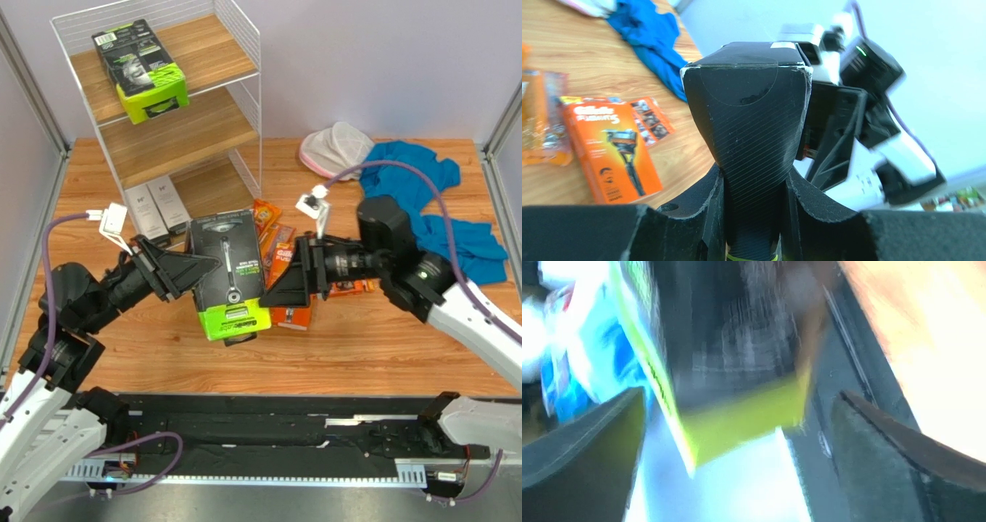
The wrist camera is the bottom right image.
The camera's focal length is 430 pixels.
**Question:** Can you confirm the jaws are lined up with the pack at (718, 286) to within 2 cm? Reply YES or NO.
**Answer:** NO

